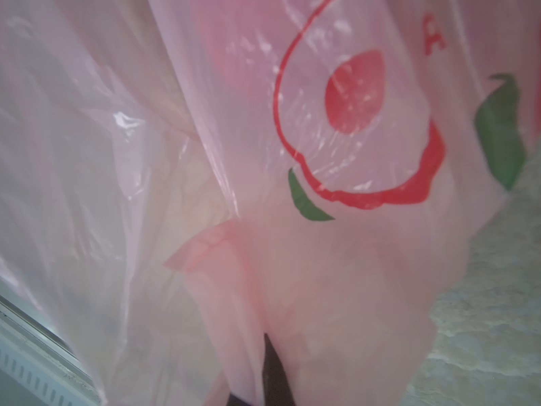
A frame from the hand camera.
The camera depth at the spot at (515, 266) is fourteen centimetres.
From where the picture was taken, the spot at (450, 274) is about fifteen centimetres away.
Looking through the camera, the spot at (504, 381) is about fifteen centimetres away.
The distance between the lens and the spot at (15, 342) is twenty-three centimetres.
